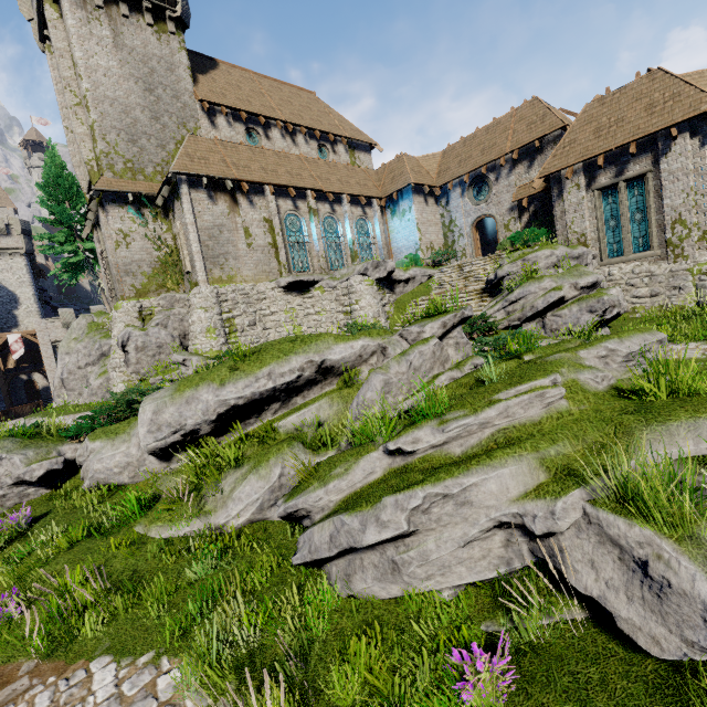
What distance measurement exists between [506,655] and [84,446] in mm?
11820

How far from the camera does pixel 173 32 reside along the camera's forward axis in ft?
68.9

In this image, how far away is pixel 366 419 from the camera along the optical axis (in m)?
6.65

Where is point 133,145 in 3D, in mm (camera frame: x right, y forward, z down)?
(-12215, 19594, -11542)

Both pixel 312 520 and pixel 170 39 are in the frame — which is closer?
pixel 312 520

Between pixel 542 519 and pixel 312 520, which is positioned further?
pixel 312 520

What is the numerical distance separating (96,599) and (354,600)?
4.53 meters

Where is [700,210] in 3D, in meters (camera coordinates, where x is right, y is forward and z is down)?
(14.63, 14.88, -6.02)

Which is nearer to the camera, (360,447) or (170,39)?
(360,447)

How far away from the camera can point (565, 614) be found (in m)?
4.16

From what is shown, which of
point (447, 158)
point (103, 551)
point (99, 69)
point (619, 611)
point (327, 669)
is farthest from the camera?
point (447, 158)

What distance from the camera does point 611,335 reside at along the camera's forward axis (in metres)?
6.83

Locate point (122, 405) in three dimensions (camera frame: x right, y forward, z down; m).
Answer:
(-7.38, 11.27, 1.67)

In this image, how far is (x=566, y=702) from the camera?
3.40 meters

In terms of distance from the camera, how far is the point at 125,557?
7.13 metres

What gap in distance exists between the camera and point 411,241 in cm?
2634

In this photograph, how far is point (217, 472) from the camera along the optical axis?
8297mm

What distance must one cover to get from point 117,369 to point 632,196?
26258mm

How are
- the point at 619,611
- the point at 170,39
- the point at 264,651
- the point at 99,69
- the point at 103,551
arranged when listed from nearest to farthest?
the point at 619,611 → the point at 264,651 → the point at 103,551 → the point at 99,69 → the point at 170,39

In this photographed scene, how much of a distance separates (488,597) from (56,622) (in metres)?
6.92

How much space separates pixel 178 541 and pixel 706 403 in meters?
9.38

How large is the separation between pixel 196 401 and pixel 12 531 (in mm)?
5062

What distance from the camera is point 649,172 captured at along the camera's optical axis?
622 inches
